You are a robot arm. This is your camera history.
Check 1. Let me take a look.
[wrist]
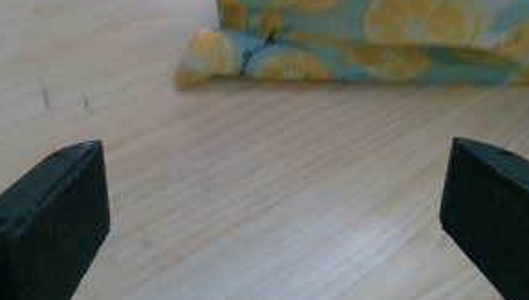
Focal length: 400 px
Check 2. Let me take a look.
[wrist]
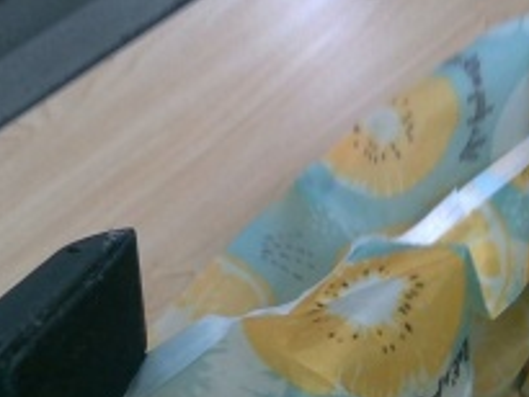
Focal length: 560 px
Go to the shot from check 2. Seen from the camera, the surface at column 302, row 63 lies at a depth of 36.8 cm.
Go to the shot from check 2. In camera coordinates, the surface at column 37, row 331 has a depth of 7.0 cm.
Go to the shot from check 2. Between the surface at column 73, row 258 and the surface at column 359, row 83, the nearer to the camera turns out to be the surface at column 73, row 258.
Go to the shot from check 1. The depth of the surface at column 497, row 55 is 24.5 cm.
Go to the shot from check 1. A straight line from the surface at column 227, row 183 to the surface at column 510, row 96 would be 18.0 cm long.
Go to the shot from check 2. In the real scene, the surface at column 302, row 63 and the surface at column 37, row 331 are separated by 32.0 cm, point to point.
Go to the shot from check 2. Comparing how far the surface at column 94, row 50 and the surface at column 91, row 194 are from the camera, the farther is the surface at column 94, row 50.
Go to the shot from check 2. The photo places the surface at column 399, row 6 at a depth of 37.7 cm.
